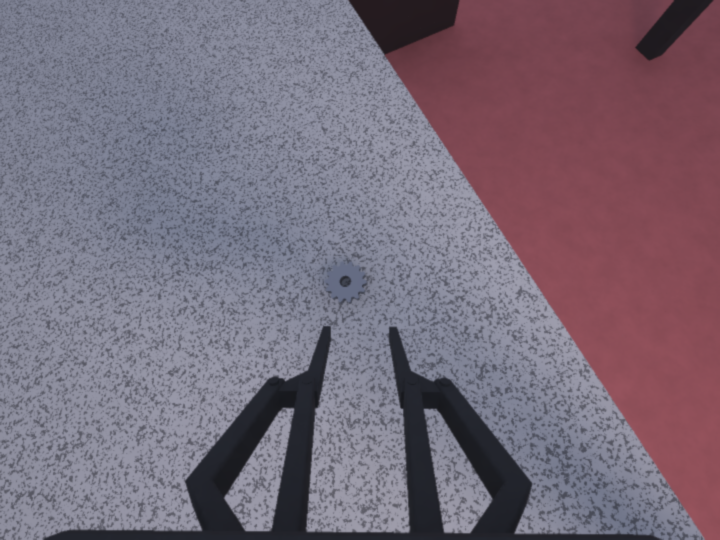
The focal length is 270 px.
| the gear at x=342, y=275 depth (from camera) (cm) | 26.6 |
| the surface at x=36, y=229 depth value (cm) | 32.7 |
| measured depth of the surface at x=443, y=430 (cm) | 23.2 |
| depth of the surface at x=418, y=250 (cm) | 27.8 |
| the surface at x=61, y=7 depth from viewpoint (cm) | 44.5 |
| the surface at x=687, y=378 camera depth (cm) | 89.4 |
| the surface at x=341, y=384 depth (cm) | 24.9 |
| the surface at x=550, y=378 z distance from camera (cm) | 23.5 |
